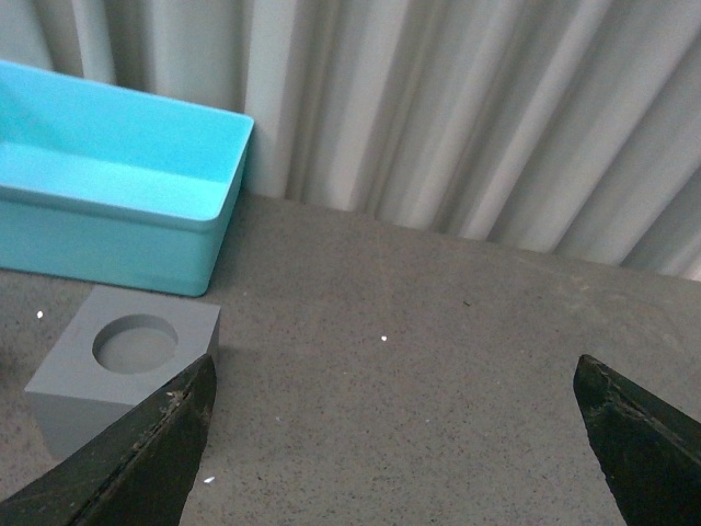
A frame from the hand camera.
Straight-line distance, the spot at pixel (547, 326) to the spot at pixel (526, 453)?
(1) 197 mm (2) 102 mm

1

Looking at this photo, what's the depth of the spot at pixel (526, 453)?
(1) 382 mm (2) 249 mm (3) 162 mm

1

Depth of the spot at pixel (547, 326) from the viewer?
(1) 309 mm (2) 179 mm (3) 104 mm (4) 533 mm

4

